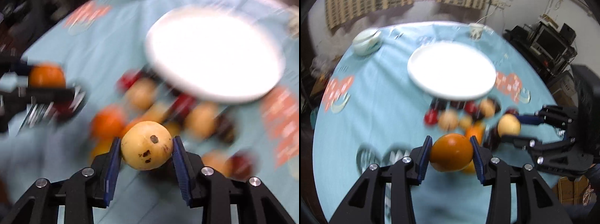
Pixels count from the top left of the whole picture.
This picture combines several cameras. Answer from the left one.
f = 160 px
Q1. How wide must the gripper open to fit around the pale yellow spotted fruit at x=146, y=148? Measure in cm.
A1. Approx. 3.6 cm.

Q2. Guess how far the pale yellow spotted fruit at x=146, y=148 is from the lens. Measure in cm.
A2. Approx. 9.8 cm.

